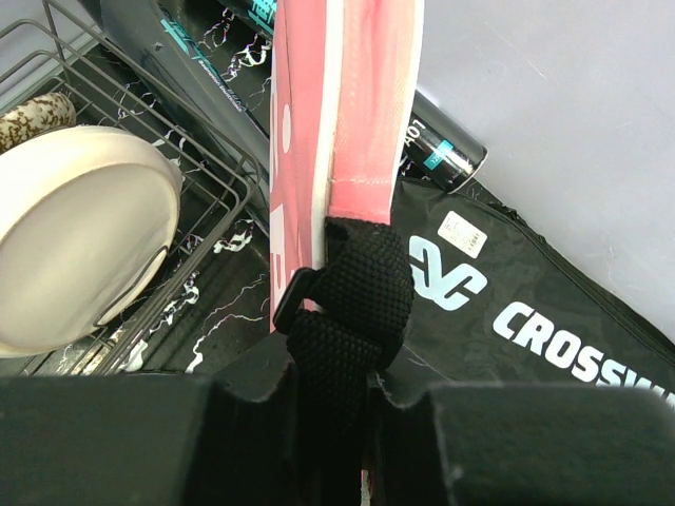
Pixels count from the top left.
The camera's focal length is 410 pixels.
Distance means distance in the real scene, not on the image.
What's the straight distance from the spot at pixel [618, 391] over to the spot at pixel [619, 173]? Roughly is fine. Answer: Roughly 47 centimeters
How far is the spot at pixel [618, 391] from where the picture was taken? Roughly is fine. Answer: Roughly 3 centimeters
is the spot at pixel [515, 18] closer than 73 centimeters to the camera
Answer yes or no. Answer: Yes
